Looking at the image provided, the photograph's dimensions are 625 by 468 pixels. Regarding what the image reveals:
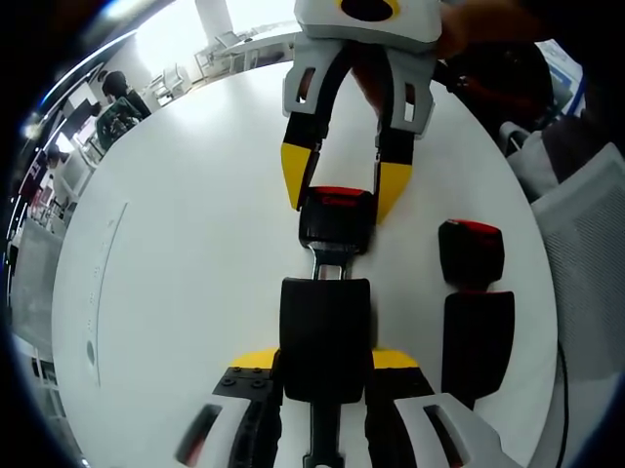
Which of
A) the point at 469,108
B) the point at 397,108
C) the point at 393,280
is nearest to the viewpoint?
the point at 397,108

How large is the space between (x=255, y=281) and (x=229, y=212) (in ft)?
0.238

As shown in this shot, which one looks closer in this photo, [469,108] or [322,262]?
[322,262]

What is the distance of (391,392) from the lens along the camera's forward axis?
6.2 centimetres

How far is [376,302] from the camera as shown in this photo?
0.445 ft

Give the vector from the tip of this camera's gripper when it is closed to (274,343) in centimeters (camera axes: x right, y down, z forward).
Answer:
(-3.7, 0.8, 1.4)

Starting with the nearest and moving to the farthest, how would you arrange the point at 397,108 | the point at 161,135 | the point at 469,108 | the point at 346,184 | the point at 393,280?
1. the point at 397,108
2. the point at 393,280
3. the point at 346,184
4. the point at 469,108
5. the point at 161,135

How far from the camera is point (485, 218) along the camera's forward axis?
0.499ft

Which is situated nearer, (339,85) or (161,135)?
(339,85)

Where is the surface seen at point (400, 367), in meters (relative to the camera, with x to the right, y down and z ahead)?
(0.035, 0.054, 0.078)

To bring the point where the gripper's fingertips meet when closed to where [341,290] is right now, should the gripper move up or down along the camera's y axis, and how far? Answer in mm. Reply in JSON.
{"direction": "up", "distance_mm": 37}

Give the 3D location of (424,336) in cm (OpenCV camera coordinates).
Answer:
(7.1, 6.3, 12.3)

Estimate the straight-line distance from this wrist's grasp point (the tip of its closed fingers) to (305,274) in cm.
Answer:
5.3

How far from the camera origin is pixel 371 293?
138 mm

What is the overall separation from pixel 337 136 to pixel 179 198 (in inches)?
7.48

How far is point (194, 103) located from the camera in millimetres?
302

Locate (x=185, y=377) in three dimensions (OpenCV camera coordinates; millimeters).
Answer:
(-116, 110, 119)

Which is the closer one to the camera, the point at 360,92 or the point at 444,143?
the point at 444,143

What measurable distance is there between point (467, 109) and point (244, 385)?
1.418 ft

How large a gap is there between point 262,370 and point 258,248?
9.9 cm

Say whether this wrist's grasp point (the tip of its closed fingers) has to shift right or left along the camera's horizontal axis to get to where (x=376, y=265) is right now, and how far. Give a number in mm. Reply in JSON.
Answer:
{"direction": "right", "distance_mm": 35}

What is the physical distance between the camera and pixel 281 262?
152 mm

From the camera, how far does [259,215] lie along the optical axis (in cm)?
16.9

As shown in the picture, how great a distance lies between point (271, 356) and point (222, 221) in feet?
0.422

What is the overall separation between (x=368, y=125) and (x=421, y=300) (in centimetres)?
19.6

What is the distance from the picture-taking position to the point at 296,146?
0.401ft

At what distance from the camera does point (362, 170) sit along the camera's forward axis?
18.0 centimetres
